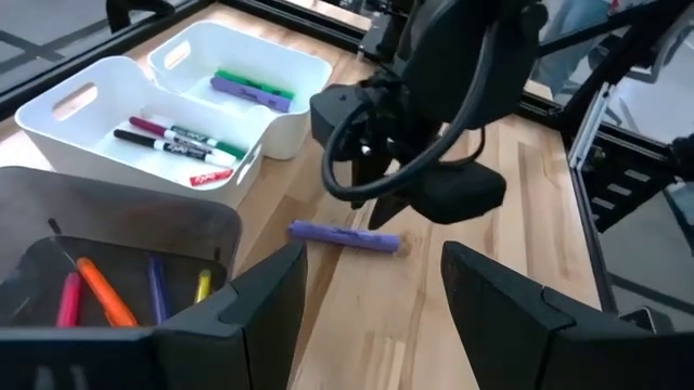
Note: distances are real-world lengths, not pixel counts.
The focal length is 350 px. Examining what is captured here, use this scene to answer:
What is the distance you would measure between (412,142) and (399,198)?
44mm

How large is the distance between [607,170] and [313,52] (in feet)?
2.045

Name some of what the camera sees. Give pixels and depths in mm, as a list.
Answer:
- dark bin (103,293): 289 mm

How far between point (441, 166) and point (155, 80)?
360 millimetres

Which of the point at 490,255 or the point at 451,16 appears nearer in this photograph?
the point at 451,16

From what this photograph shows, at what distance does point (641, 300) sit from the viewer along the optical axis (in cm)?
163.8

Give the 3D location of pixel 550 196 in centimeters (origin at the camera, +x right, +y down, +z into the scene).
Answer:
(31.0, -0.2, 53.8)

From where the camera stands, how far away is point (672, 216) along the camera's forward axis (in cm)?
217.0

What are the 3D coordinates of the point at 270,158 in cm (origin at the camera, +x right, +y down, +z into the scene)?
(-10.1, -5.0, 45.1)

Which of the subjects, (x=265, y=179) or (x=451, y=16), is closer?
(x=451, y=16)

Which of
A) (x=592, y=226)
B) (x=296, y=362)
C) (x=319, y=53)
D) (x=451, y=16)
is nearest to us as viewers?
(x=451, y=16)

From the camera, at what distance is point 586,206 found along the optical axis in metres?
0.546

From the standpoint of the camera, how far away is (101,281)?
0.297m

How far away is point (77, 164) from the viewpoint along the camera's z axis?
0.316 meters

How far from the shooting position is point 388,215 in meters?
0.327

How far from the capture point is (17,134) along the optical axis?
0.384 m

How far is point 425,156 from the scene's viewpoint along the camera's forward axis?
0.194 metres

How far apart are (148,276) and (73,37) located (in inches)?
95.26
